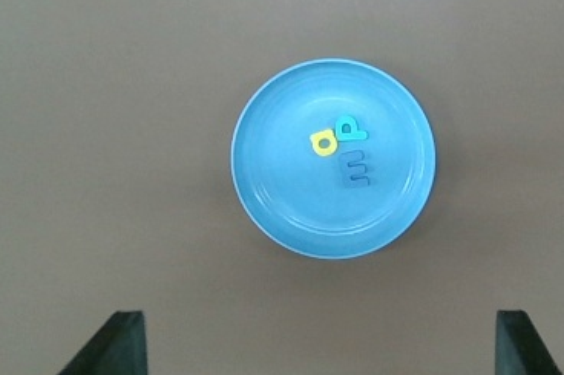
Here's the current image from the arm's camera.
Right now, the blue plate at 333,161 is seventeen inches from the gripper tips.
